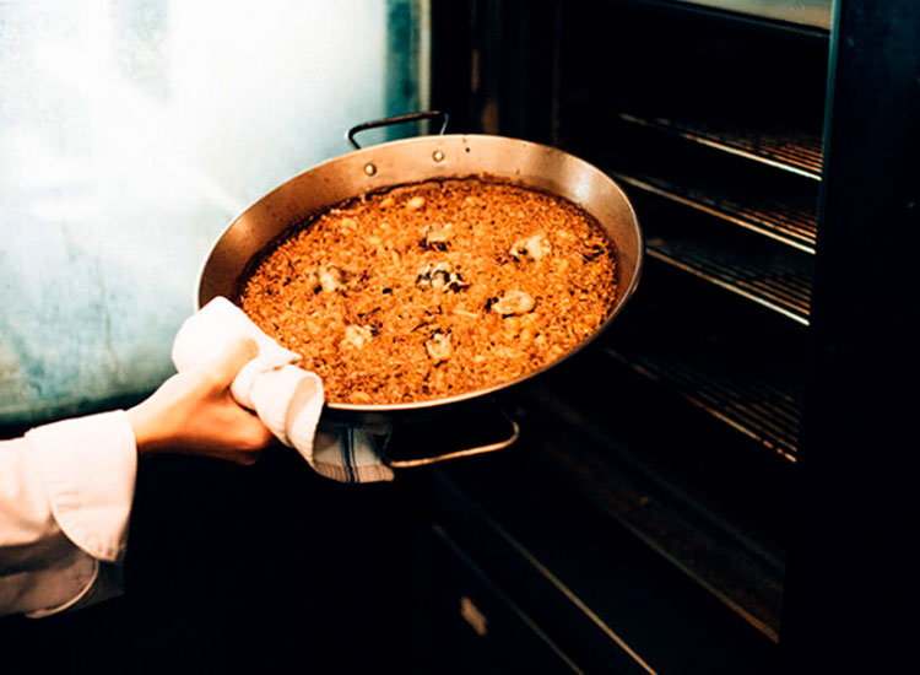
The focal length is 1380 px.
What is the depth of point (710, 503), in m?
1.357
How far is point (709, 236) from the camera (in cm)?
143.8
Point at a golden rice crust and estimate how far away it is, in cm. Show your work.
Position in the image: (436, 287)
Endpoints: (248, 313), (612, 265)
Apparent size = √((612 - 248)² + (313 - 265)²) = 367 px
Physical size ≈ 32.9 cm
Depth = focal length × physical size / apparent size = 1380 × 32.9 / 367 = 123.7 cm
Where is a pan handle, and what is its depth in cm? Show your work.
Position in the image: (464, 451)
Endpoints: (388, 465), (519, 432)
Apparent size = √((519 - 388)² + (465 - 432)²) = 135 px
Physical size ≈ 11.7 cm
Depth = focal length × physical size / apparent size = 1380 × 11.7 / 135 = 119.6 cm
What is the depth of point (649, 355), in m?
1.436
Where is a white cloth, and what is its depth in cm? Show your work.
Position in the image: (279, 394)
Endpoints: (193, 316), (387, 480)
Apparent size = √((387 - 193)² + (480 - 316)²) = 254 px
Physical size ≈ 21.0 cm
Depth = focal length × physical size / apparent size = 1380 × 21.0 / 254 = 114.1 cm
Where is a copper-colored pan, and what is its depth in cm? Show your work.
Position in the image: (425, 168)
Endpoints: (222, 235), (631, 205)
Apparent size = √((631 - 222)² + (235 - 205)²) = 410 px
Physical size ≈ 38.9 cm
Depth = focal length × physical size / apparent size = 1380 × 38.9 / 410 = 130.9 cm
